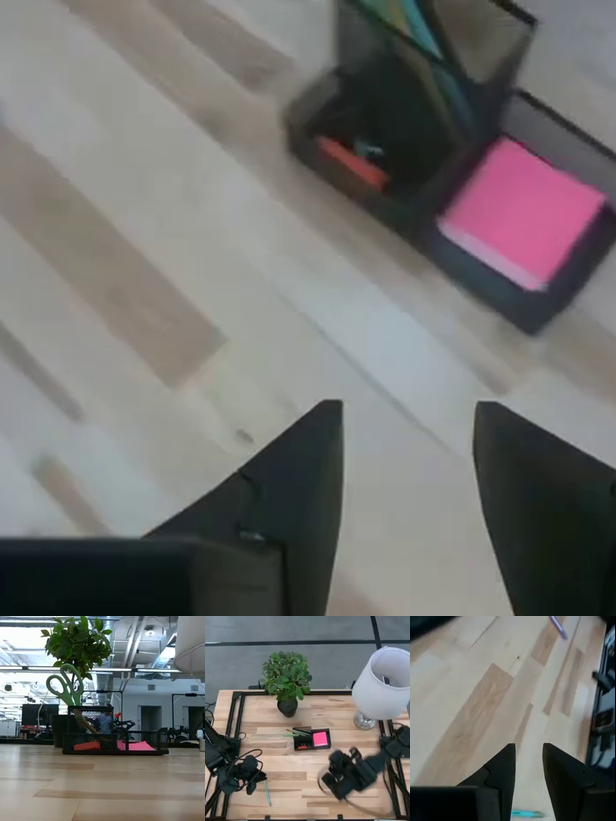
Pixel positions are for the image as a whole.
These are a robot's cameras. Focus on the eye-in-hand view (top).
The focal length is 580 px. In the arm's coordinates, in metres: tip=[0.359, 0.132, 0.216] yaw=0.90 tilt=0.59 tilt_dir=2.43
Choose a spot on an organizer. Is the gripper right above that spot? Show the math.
Organizer: pixel (447, 137)
Going straight down, the gripper lands at: (365, 447)
Offset right in the picture ≈ 0.048 m
Offset up in the picture ≈ 0.182 m
Picture right, in the arm's axes = (cos(yaw), sin(yaw)) = (cos(0.90), sin(0.90)) = (0.622, 0.783)
Picture up, in the arm's axes = (-sin(yaw), cos(yaw)) = (-0.783, 0.622)
Move = offset right × picture right + offset up × picture up = 0.048 × (0.622, 0.783) + 0.182 × (-0.783, 0.622) = (-0.113, 0.151) m
New position = tip + move = (0.359, 0.132) + (-0.113, 0.151) = (0.246, 0.283) m
Length of the move = √((-0.113)² + 0.151²) = 0.189 m
Lined up (within 0.02 m)? 0.189 ≥ 0.02, so no
